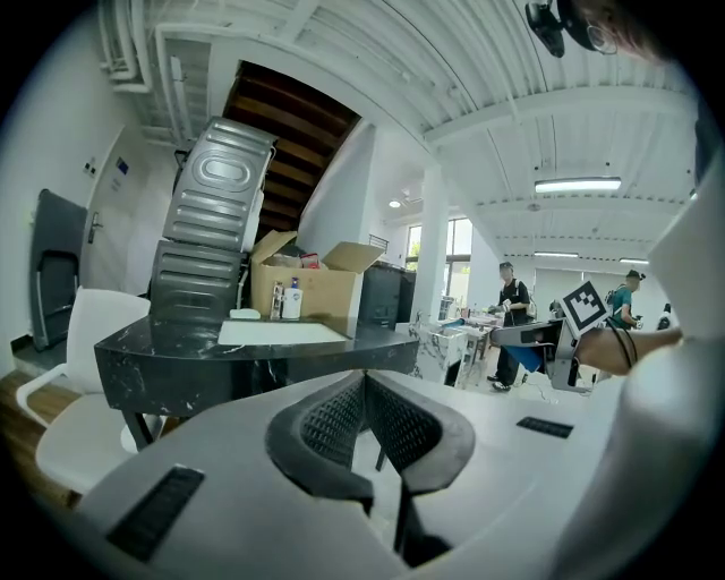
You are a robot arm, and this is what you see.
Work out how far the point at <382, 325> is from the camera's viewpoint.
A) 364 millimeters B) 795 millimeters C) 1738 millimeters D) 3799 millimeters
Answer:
C)
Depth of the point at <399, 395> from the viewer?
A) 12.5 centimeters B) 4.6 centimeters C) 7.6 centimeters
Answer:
C)
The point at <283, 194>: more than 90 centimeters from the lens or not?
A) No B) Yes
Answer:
B)
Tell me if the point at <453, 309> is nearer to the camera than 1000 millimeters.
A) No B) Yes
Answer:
A)
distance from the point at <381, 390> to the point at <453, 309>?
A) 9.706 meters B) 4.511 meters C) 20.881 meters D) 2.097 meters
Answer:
D)
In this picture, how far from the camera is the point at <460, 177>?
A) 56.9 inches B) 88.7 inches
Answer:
B)
